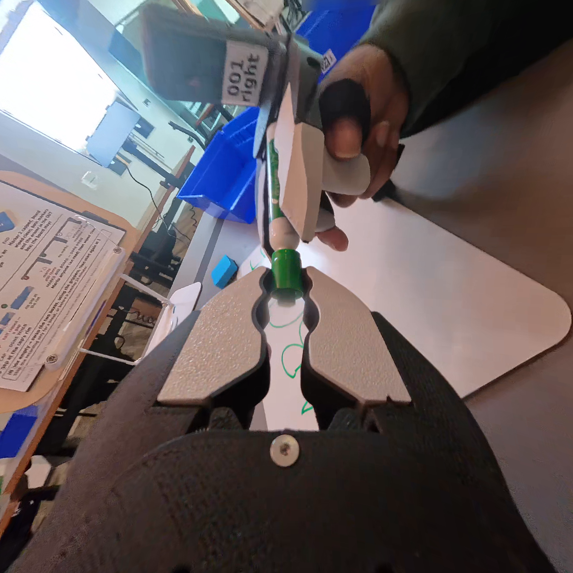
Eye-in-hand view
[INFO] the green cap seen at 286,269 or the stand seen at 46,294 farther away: The stand
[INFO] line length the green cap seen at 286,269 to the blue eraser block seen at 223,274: 0.31 m
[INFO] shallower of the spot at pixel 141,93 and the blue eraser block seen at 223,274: The blue eraser block seen at 223,274
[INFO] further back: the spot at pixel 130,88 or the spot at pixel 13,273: The spot at pixel 130,88
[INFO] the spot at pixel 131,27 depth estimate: 4.15 m
